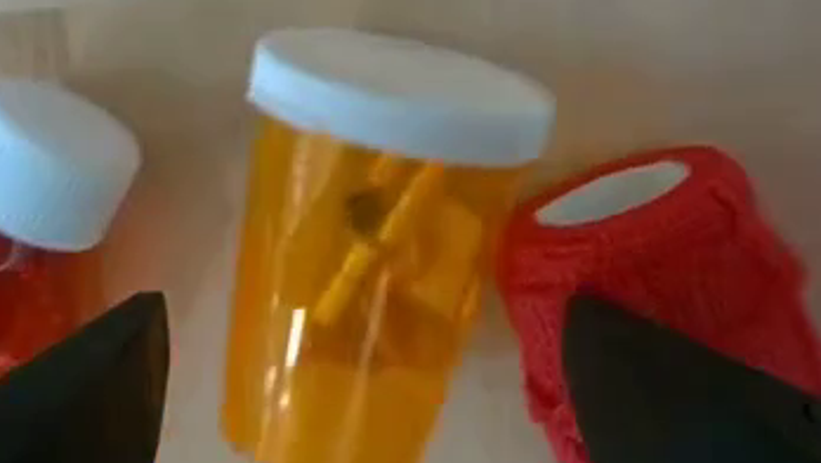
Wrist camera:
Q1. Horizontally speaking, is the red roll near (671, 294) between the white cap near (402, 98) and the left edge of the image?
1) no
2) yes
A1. 1

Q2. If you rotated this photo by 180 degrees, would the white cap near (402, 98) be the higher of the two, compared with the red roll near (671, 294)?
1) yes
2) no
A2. 2

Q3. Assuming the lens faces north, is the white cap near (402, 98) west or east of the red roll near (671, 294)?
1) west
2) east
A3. 1

